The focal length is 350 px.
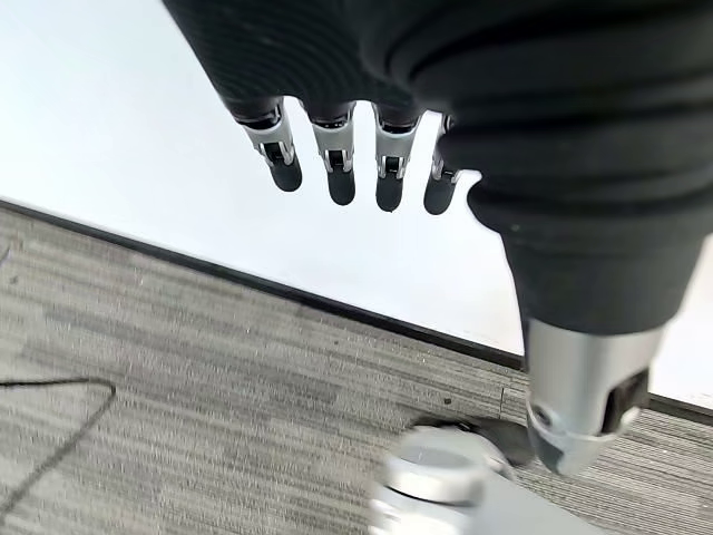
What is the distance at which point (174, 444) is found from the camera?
53.7cm

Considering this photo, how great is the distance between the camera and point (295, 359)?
23.51 inches

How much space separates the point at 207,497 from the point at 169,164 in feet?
1.59

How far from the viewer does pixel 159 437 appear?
1.764 feet

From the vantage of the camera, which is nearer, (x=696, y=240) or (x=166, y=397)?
(x=696, y=240)

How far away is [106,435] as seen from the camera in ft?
1.74

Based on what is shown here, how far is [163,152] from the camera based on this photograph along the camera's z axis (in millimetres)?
470

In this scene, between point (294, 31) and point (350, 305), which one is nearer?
point (294, 31)

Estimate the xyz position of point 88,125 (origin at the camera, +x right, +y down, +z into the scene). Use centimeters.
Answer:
(-37.2, -21.9, 47.1)

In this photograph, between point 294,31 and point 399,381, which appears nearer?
point 294,31

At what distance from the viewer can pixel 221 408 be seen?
560 millimetres

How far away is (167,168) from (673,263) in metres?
0.57

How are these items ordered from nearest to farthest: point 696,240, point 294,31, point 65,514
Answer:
point 696,240
point 294,31
point 65,514

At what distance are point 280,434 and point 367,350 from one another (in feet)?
0.64

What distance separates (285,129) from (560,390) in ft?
0.45

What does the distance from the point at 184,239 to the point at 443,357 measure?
51.0 centimetres

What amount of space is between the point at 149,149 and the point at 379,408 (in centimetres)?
51.5

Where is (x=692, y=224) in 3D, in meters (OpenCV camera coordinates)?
(0.041, -0.008, 0.043)

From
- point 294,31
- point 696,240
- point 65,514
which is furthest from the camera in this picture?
point 65,514

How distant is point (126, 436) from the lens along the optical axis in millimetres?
533

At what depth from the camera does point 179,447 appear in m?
0.54

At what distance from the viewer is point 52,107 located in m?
0.47

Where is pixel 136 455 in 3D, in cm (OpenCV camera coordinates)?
(-34.3, 25.5, 52.6)
